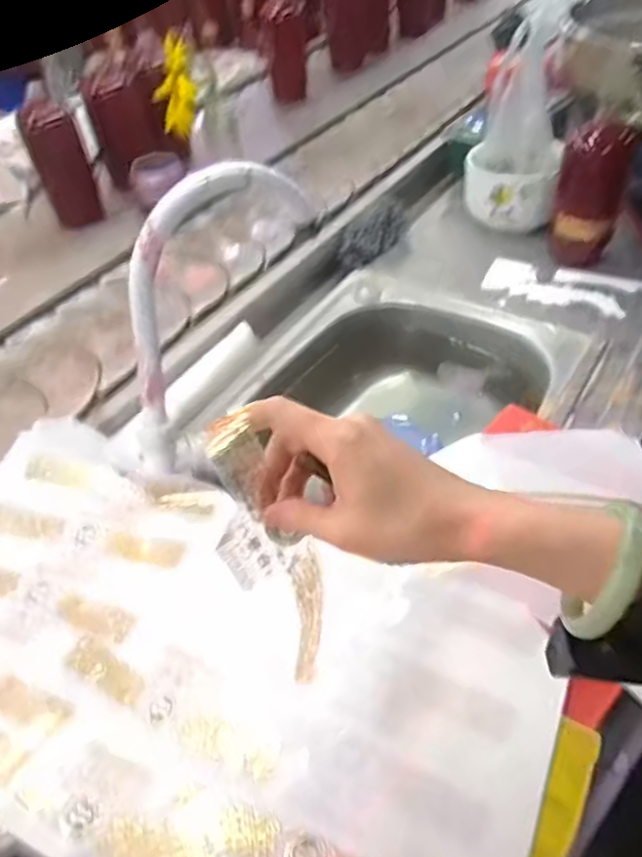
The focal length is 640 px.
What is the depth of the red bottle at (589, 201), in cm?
82.1
